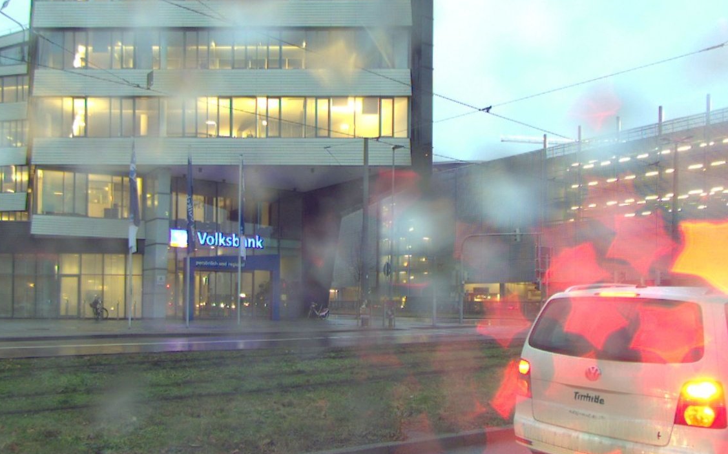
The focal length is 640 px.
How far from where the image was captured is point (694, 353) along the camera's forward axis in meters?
4.63

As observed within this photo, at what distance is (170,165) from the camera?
35634 mm

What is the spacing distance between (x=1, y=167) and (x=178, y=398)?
5137 centimetres

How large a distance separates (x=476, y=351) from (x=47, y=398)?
1113 cm

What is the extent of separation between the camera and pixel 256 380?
9600 mm

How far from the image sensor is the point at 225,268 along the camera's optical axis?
44.3 m

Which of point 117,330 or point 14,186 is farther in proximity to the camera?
point 14,186

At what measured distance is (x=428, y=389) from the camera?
901cm

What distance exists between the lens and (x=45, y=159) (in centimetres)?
3341

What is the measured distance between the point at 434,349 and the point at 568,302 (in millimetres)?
11134

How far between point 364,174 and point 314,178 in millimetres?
9169

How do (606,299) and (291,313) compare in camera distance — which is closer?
(606,299)

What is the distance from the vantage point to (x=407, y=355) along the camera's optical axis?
14.8 m

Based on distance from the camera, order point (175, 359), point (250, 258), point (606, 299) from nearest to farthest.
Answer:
point (606, 299)
point (175, 359)
point (250, 258)

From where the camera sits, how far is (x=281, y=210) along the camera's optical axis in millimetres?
45755

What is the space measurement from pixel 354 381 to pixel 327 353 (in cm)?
476

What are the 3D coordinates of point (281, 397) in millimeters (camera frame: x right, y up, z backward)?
(-1047, -2077, -7864)

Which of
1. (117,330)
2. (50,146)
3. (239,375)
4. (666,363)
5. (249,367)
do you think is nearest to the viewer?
(666,363)

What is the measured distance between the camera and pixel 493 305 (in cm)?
7038

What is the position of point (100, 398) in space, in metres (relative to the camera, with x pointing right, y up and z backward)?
(-3.36, -2.10, -7.58)

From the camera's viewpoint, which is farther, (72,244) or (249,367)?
(72,244)

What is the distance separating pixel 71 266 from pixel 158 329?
18651mm

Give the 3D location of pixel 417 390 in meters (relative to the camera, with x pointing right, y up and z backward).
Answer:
(0.72, -2.16, -8.77)
